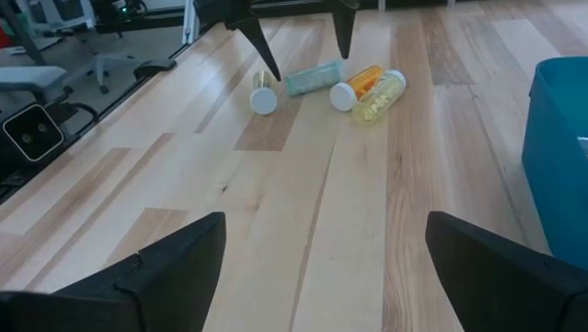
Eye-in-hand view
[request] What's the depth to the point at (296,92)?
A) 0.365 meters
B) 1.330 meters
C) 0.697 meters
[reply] A)
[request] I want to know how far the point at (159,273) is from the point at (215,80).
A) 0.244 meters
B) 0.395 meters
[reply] B)
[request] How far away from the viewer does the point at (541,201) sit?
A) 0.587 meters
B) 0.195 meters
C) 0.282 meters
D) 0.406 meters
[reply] B)
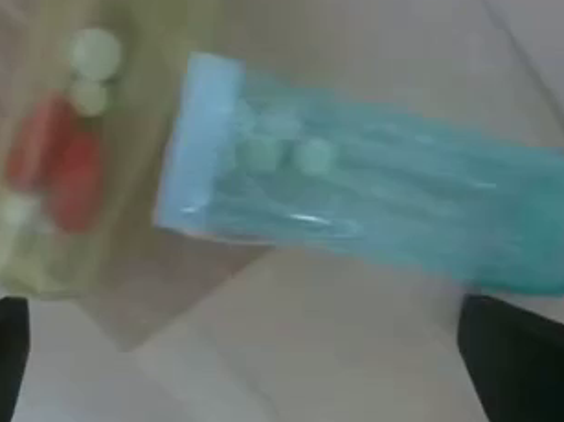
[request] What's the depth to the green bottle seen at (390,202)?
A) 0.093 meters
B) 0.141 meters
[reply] A)
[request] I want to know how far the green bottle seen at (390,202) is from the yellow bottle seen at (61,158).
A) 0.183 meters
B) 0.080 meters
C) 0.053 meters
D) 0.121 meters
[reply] C)
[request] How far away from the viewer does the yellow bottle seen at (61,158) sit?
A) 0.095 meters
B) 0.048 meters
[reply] A)
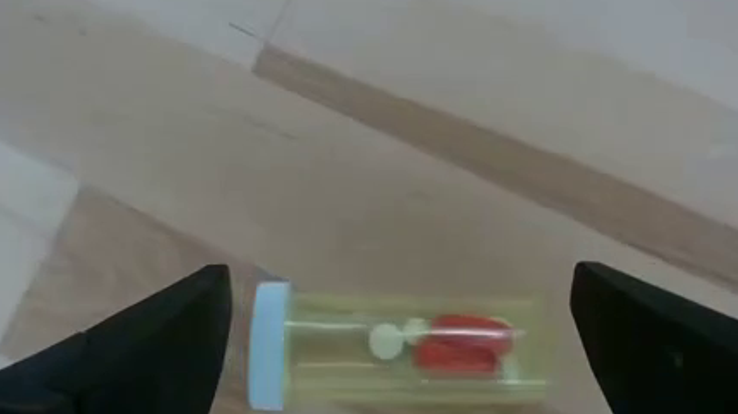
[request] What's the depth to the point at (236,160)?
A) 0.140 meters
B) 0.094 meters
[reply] A)
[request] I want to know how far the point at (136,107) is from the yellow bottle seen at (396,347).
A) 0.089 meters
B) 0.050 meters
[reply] A)
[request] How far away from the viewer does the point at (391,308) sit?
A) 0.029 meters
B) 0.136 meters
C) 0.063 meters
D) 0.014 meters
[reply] B)
